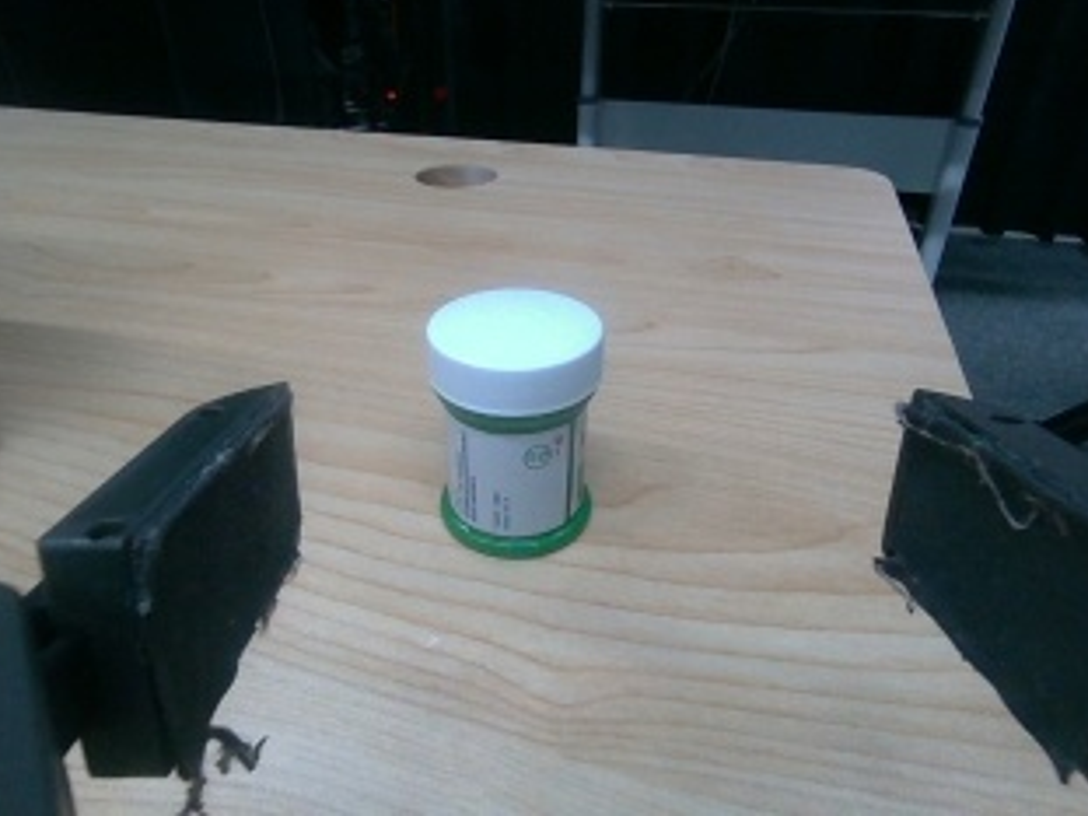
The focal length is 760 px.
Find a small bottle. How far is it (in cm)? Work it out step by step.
Pixel: (516, 337)
Edges: (516, 288), (516, 555)
Apparent size = 555 - 288 = 267 px
Physical size ≈ 6.3 cm
Depth = focal length · physical size / apparent size = 760 · 6.3 / 267 = 17.9 cm
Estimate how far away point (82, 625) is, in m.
0.062
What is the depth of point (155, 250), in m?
0.355
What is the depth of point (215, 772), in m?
0.136
